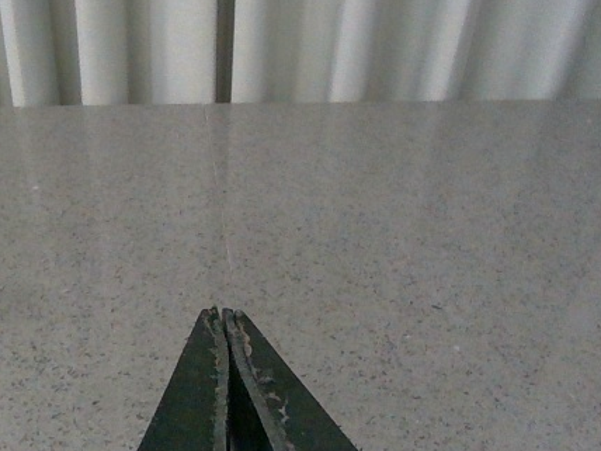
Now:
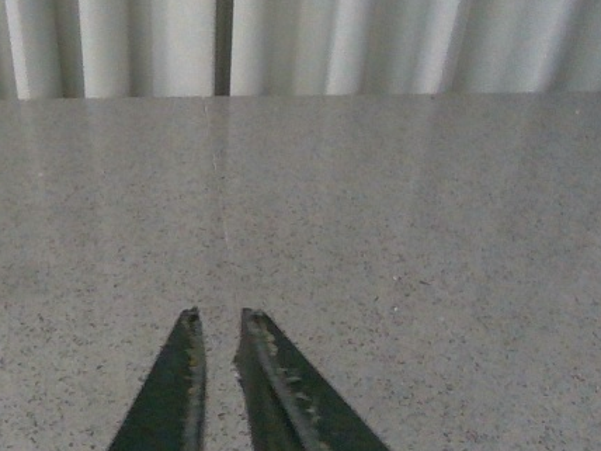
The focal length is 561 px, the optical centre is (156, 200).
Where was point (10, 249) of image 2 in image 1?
[2, 270]
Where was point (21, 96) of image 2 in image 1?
[17, 103]
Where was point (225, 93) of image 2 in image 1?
[226, 100]
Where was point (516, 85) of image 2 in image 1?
[525, 92]
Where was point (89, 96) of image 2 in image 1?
[86, 103]
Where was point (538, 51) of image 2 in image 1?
[547, 57]
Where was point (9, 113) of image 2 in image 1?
[3, 121]
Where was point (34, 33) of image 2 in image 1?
[29, 38]
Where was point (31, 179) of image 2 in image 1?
[25, 192]
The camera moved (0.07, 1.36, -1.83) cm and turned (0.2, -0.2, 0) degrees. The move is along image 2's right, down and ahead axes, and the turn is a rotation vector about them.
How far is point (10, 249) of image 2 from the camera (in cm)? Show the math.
In image 1: (2, 270)
Lens distortion: small
Without the rotation = (2, 270) rotated by (-0.2, 0.2, 0) degrees = (4, 272)
Disparity in y = 272 - 249 = 23 px
Pixels from centre = 272 - 200 = 72 px
Depth = (focal length × move down - pixels from centre × move ahead) / disparity = (561 × 1.36 - 72 × (-1.83)) / 23 = (762.96 - (-131.76)) / 23 = 894.72 / 23 = 38.9 cm
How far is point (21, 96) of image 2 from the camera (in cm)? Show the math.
In image 1: (17, 103)
Lens distortion: small
Without the rotation = (17, 103) rotated by (-0.2, 0.2, 0) degrees = (19, 105)
Disparity in y = 105 - 96 = 9 px, too small to triangulate
Depth by eye ≈ 68.9 cm
